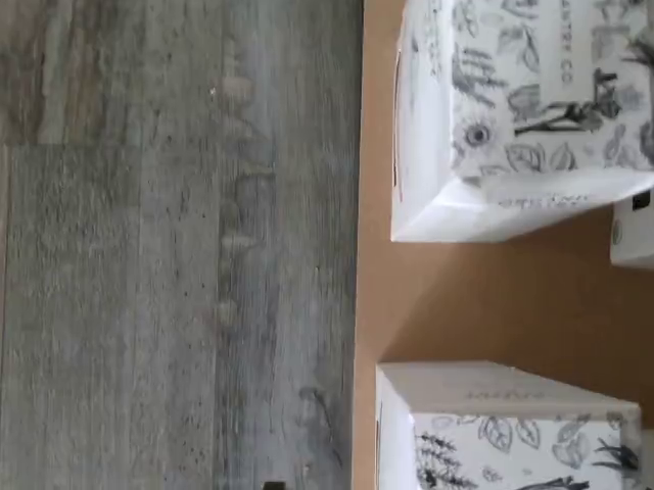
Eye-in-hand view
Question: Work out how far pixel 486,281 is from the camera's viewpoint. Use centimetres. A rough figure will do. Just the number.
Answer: 36

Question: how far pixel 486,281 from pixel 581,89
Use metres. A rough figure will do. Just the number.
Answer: 0.19

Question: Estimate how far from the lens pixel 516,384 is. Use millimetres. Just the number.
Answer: 222

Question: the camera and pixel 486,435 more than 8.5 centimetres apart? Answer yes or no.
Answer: yes

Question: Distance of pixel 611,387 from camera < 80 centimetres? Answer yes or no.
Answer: yes

